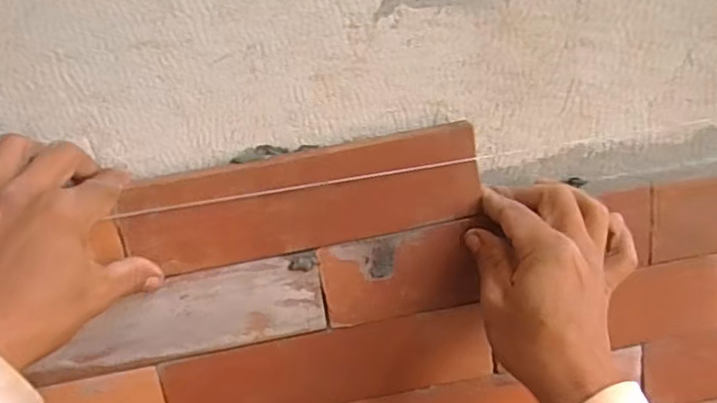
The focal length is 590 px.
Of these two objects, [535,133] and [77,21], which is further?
[535,133]

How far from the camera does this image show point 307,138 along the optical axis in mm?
395

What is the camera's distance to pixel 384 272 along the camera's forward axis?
0.404 m

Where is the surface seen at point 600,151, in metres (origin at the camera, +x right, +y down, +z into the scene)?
(0.175, -0.037, 0.432)

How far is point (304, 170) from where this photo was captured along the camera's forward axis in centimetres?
37.0

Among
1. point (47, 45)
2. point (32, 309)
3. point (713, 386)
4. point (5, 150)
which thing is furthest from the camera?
point (713, 386)

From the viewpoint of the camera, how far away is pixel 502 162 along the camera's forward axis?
0.423 m

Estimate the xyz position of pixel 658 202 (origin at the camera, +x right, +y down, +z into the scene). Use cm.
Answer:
(21.1, 0.0, 42.3)

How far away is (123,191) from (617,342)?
1.225 feet

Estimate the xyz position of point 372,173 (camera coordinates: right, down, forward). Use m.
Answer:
(0.009, -0.018, 0.382)

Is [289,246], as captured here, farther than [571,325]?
Yes

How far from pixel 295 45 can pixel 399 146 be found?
0.306 ft

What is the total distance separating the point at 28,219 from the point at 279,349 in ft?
0.626

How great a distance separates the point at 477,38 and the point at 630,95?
12.2cm

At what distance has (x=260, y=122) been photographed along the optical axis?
0.386 m

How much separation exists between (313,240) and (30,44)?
8.30 inches

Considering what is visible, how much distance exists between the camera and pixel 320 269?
39.9cm

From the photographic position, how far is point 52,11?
342 millimetres

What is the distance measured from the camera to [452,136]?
38.3 centimetres

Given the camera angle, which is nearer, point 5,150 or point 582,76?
point 5,150

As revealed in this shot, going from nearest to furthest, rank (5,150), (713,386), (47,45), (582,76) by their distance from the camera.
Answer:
(5,150)
(47,45)
(582,76)
(713,386)

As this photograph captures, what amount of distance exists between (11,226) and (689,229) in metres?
0.433

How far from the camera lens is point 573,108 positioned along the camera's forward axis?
1.372ft
